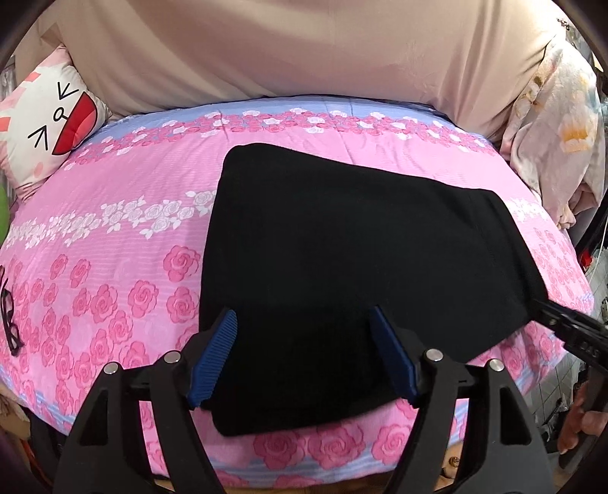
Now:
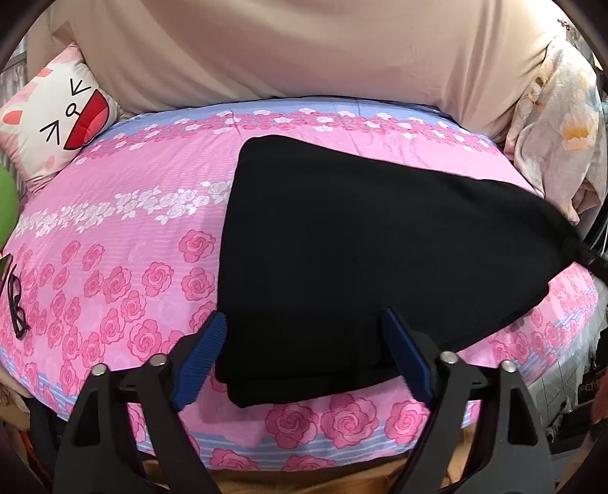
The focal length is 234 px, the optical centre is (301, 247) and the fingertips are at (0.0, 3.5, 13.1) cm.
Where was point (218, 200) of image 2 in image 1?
[203, 212]
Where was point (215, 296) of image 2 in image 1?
[200, 318]
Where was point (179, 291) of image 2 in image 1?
[164, 312]
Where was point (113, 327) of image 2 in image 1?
[103, 348]
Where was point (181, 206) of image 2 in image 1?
[165, 218]
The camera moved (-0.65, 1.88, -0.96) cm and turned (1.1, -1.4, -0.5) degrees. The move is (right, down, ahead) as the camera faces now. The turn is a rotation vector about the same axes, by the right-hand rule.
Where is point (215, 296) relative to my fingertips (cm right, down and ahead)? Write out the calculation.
In image 1: (200, 318)
Lens distortion: too large to triangulate
Depth by eye ≈ 17.3 cm
Right of the camera ≈ -6.8 cm
Down from the camera ≈ 3.9 cm
Offset = (right, down, depth) − fingertips = (-6.8, 3.9, 17.3) − (0.0, 3.5, 13.1) = (-6.8, 0.4, 4.2) cm
Would the fingertips close on that exact spot? no
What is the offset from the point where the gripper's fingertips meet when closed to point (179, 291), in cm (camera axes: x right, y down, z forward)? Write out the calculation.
In image 1: (164, 312)
Lens distortion: too large to triangulate
Depth by eye ≈ 17.4 cm
Right of the camera ≈ -10.2 cm
Down from the camera ≈ 3.6 cm
Offset = (right, down, depth) − fingertips = (-10.2, 3.6, 17.4) − (0.0, 3.5, 13.1) = (-10.2, 0.1, 4.3) cm
Would the fingertips close on that exact spot? no
